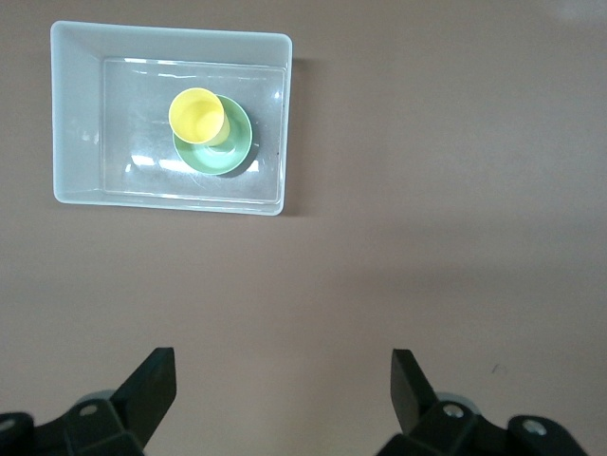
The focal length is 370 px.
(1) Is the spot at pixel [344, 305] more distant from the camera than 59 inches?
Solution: No
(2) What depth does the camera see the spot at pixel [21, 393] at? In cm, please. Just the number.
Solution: 64.4
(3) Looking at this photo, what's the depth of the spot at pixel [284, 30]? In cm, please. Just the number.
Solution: 57.7
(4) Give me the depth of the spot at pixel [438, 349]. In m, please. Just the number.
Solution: 0.634
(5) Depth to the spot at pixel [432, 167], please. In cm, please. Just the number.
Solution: 59.9
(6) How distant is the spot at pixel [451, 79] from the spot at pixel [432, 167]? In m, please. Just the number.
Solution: 0.142
